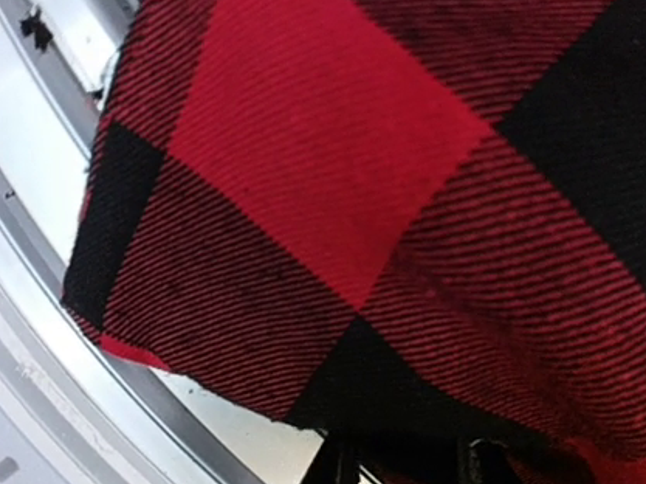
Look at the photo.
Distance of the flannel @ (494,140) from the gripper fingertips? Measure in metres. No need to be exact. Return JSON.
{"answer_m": 0.07}
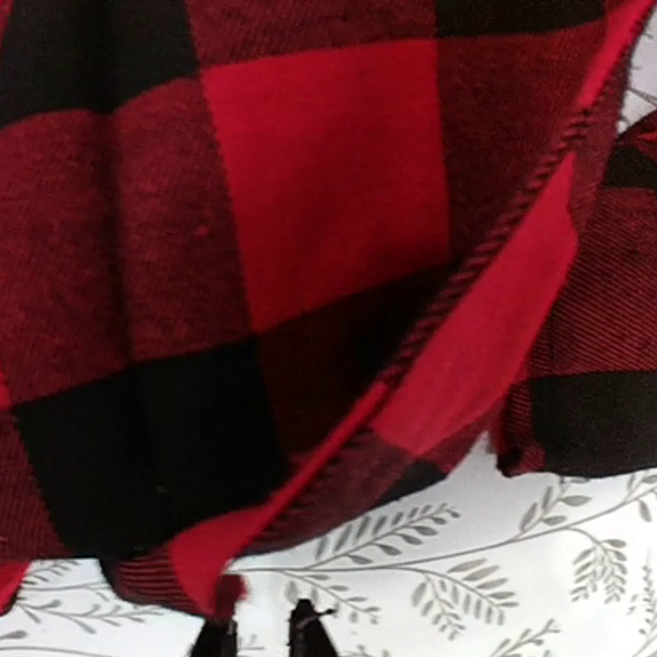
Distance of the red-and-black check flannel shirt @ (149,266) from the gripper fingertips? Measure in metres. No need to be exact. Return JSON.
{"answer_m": 0.07}
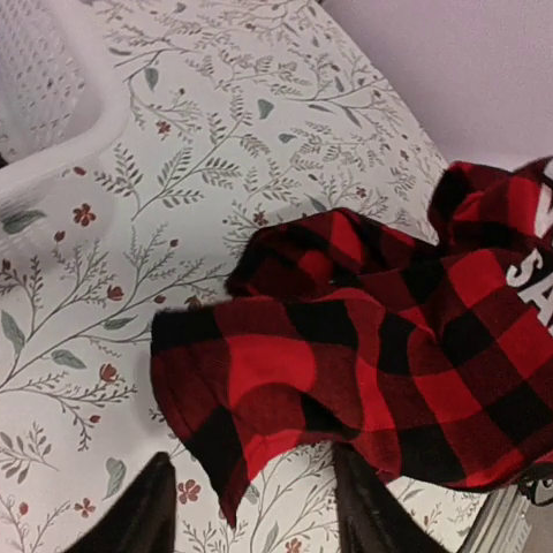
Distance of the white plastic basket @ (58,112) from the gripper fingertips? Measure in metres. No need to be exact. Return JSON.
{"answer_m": 0.22}
